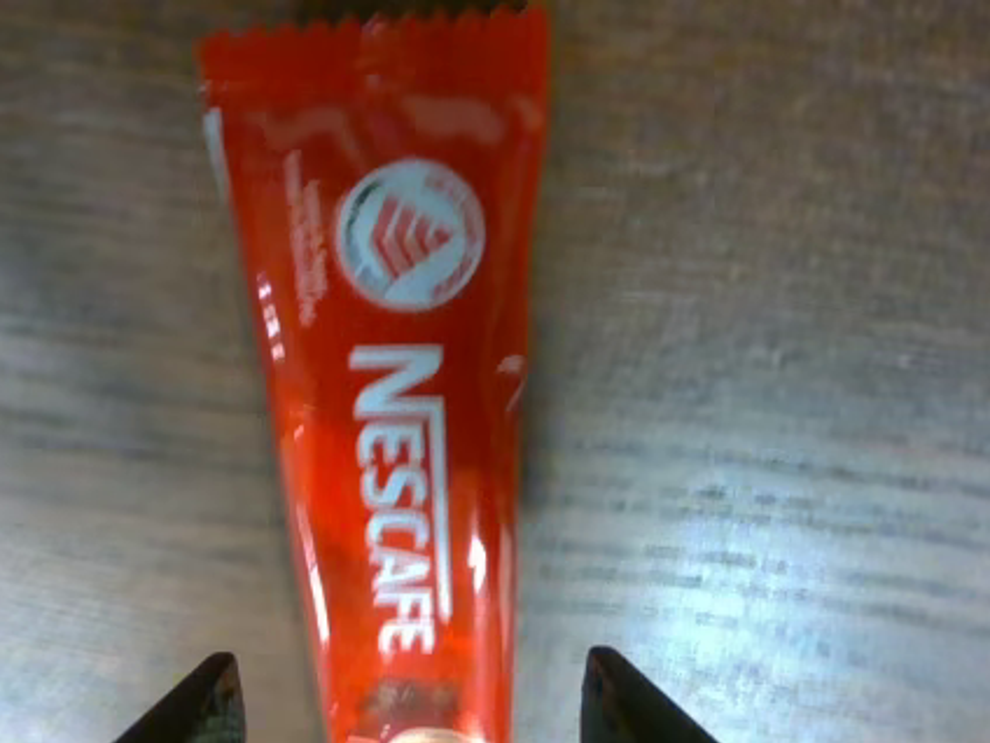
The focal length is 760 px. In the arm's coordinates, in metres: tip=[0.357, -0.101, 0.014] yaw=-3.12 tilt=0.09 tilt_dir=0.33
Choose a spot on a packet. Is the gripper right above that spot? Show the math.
Packet: at (377, 117)
Where the gripper would land: (415, 645)
Error right in the image ~ -0.005 m
Error up in the image ~ 0.066 m
Image right, in the arm's axes = (cos(yaw), sin(yaw)) = (cos(-3.12), sin(-3.12)) = (-1.000, -0.022)
Image up, in the arm's axes = (-sin(yaw), cos(yaw)) = (0.022, -1.000)
Move = error right * image right + error up * image up = -0.005 * (-1.000, -0.022) + 0.066 * (0.022, -1.000) = (0.006, -0.066) m
New position = tip + move = (0.357, -0.101) + (0.006, -0.066) = (0.363, -0.167) m
Distance to move = sqrt(0.006**2 + (-0.066)**2) = 0.066 m
Lined up (within 0.02 m)? 0.066 >= 0.02, so no
